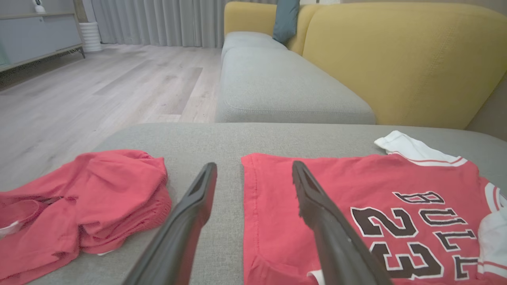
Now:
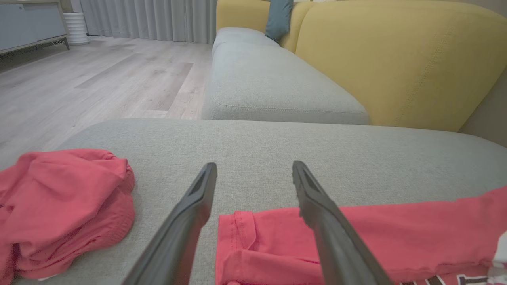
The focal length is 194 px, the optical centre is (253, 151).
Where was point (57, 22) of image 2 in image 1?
[73, 32]
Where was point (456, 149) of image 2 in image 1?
[458, 145]
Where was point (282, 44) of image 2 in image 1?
[289, 47]
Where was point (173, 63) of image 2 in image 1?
[184, 68]
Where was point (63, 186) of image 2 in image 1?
[117, 179]
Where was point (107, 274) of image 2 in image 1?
hidden
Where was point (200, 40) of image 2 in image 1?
[208, 45]
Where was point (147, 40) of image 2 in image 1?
[157, 46]
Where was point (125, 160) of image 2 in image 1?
[162, 158]
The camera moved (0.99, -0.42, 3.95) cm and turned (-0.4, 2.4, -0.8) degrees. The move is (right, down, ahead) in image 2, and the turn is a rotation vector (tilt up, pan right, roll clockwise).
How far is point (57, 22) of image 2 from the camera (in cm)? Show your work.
Match in image 1: (73, 32)
Lens distortion: too large to triangulate
Depth by eye ≈ 197.7 cm
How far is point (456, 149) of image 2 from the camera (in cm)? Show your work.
Match in image 1: (458, 145)
Lens distortion: too large to triangulate
Depth by eye ≈ 40.8 cm
